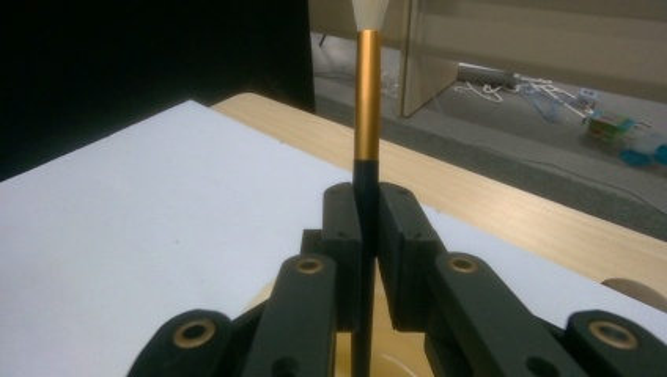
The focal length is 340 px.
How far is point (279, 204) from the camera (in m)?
0.318
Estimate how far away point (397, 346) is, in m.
0.192
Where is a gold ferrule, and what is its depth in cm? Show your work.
Location: (367, 101)
Edges: (366, 159), (370, 30)
Span in the image = sqrt((370 - 366)^2 + (159 - 30)^2) = 129 px
Real span ≈ 3.4 cm
Depth = focal length * real span / span in the image = 340 * 3.4 / 129 = 9.0 cm
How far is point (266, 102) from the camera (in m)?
0.520
